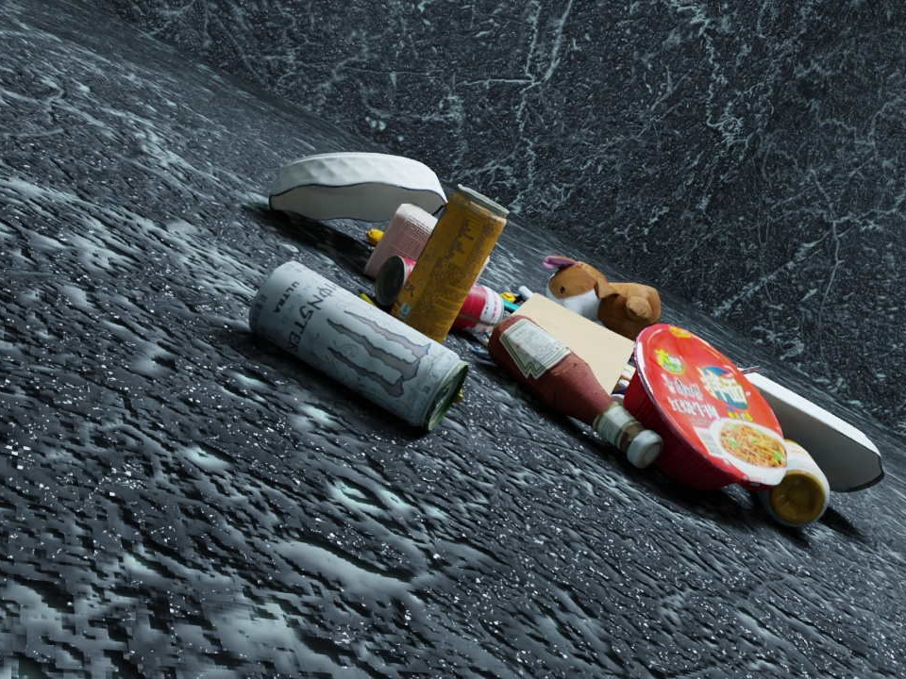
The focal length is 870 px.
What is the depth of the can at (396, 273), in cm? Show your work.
Edge pixels: (375, 277), (503, 314)
True span across the view ≈ 14.0 cm
Span in pixels = √((503 - 375)² + (314 - 277)²) = 133 px
Depth = focal length × true span / span in pixels = 870 × 14.0 / 133 = 91.6 cm
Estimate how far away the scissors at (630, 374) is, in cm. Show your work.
Edge pixels: (613, 392), (760, 367)
True span across the view ≈ 16.7 cm
Span in pixels = √((760 - 613)² + (392 - 367)²) = 149 px
Depth = focal length × true span / span in pixels = 870 × 16.7 / 149 = 97.5 cm
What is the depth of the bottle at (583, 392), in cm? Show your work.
Edge pixels: (497, 324), (656, 460)
True span across the view ≈ 19.7 cm
Span in pixels = √((656 - 497)² + (460 - 324)²) = 209 px
Depth = focal length × true span / span in pixels = 870 × 19.7 / 209 = 82.0 cm
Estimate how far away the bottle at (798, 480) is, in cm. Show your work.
Edge pixels: (808, 452), (774, 519)
True span across the view ≈ 8.1 cm
Span in pixels = √((808 - 774)² + (519 - 452)²) = 75 px
Depth = focal length × true span / span in pixels = 870 × 8.1 / 75 = 94.0 cm
